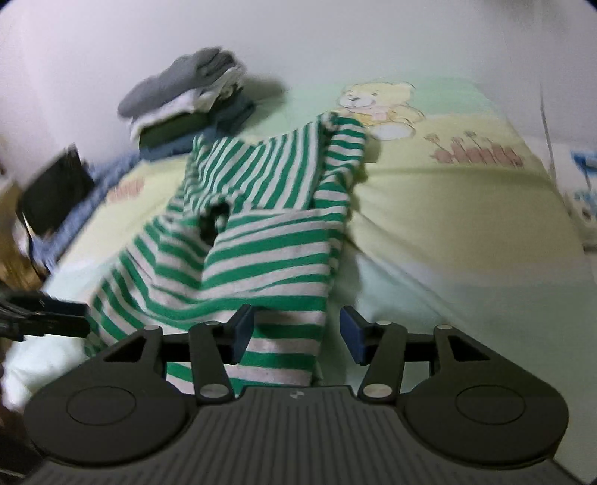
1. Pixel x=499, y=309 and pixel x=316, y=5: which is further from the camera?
That would be pixel x=316, y=5.
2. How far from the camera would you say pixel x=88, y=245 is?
Roughly 39.9 centimeters from the viewpoint.
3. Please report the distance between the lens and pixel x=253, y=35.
I'd estimate 49.2 centimeters.
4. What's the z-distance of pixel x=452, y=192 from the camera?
Its depth is about 24.0 centimeters.
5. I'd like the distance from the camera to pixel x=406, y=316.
It's about 17.5 centimeters away.
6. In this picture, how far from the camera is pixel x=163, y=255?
I'd estimate 23.5 centimeters.
